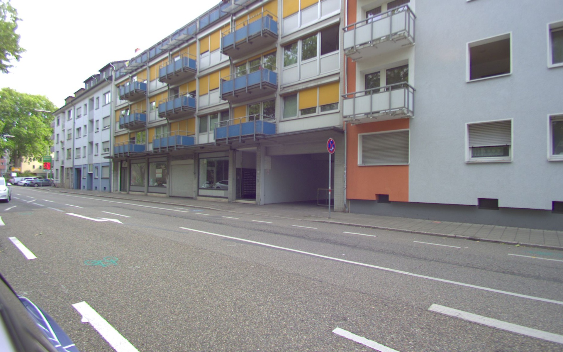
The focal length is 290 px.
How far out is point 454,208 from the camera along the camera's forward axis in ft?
34.2

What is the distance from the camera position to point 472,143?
10.2 meters

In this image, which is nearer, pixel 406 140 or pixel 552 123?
pixel 552 123

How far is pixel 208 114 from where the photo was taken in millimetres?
20544

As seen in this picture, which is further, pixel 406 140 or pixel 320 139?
pixel 320 139

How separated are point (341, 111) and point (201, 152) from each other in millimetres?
11276

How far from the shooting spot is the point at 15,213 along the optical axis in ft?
42.4

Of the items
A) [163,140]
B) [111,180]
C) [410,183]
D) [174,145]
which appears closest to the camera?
[410,183]

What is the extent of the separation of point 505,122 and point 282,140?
9401mm

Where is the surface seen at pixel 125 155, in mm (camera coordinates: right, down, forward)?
(-13620, -1721, 26341)

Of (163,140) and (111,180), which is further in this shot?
(111,180)

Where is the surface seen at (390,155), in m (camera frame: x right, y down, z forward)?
(4.70, -0.80, 12.11)

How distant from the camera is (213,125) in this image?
67.2 feet

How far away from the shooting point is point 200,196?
21.1m

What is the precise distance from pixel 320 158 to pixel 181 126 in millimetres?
11110

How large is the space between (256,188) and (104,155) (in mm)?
25339

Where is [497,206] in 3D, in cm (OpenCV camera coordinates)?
(735, 102, 976)

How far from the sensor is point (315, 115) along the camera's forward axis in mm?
14464

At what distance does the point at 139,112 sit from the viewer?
1114 inches

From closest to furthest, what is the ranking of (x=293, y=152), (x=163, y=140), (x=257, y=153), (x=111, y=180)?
(x=293, y=152), (x=257, y=153), (x=163, y=140), (x=111, y=180)

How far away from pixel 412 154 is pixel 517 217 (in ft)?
12.3

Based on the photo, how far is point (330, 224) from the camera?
10.8 metres

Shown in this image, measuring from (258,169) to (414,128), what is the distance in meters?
11.3
